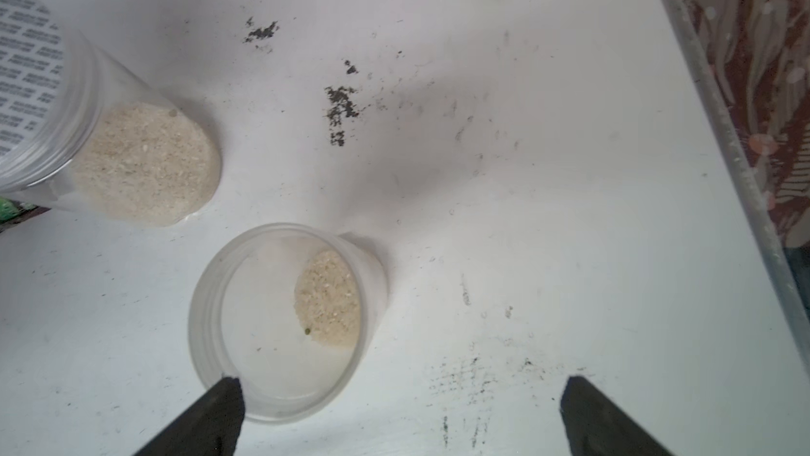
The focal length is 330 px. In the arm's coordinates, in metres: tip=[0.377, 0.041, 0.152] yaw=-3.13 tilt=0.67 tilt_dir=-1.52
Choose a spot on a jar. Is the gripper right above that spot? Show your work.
Jar: pixel (57, 131)
Going straight down, the gripper lands at: (410, 327)
Offset right in the picture ~ -0.142 m
Offset up in the picture ~ 0.085 m
Picture right, in the arm's axes = (cos(yaw), sin(yaw)) = (cos(-3.13), sin(-3.13)) = (-1.000, -0.012)
Picture up, in the arm's axes = (-sin(yaw), cos(yaw)) = (0.012, -1.000)
Move = offset right * picture right + offset up * picture up = -0.142 * (-1.000, -0.012) + 0.085 * (0.012, -1.000) = (0.143, -0.083) m
Target = tip + move = (0.377, 0.041) + (0.143, -0.083) = (0.520, -0.042) m
Distance to move = sqrt(0.143**2 + (-0.083)**2) = 0.165 m
Lined up (within 0.02 m)? 0.165 >= 0.02, so no
